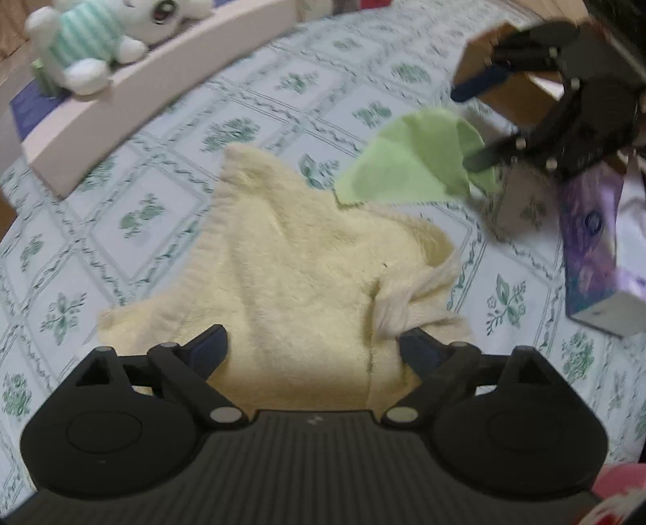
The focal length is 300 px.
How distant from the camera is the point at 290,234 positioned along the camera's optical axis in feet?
0.59

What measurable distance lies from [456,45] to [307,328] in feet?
1.49

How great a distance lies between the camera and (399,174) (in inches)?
8.45

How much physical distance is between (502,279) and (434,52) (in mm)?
316

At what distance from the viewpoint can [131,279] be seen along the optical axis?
18.0 cm

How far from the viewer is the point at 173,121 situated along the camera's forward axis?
24.2cm

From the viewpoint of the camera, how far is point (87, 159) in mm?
206

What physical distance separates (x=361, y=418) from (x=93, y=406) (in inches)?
2.48

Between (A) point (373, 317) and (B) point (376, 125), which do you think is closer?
(A) point (373, 317)

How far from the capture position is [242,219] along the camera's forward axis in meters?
0.19

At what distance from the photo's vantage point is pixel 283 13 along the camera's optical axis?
0.931 ft

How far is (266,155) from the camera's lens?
0.21 m

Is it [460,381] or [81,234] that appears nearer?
[460,381]

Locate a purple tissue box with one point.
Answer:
(598, 250)

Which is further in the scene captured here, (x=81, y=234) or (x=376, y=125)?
(x=376, y=125)

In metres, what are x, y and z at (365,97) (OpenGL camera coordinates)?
(0.050, 0.153, -0.260)

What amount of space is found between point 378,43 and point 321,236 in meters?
0.30

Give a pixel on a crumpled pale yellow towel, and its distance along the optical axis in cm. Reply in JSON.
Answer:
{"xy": [307, 275], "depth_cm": 16.7}

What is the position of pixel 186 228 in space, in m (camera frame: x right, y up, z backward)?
(-0.089, 0.019, -0.197)
